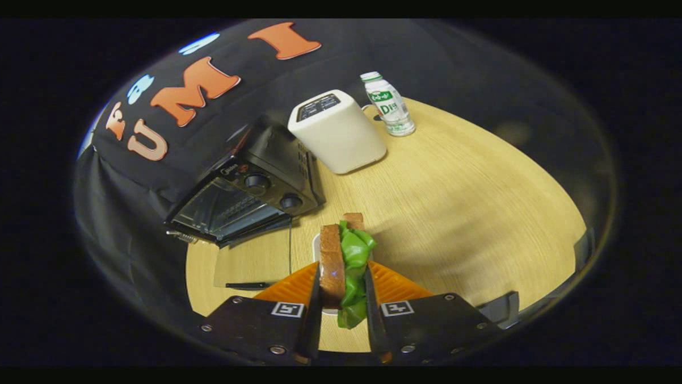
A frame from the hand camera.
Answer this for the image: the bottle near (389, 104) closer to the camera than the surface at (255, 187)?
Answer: no
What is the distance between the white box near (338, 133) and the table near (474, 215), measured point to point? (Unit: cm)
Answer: About 24.3 centimetres apart.
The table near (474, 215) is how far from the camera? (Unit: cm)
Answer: 19.5 centimetres or so.
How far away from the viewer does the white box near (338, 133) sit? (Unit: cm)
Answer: It's 28.3 centimetres away.
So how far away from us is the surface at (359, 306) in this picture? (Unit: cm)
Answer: I'd estimate 9.7 centimetres.
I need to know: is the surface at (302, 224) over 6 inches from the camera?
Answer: yes
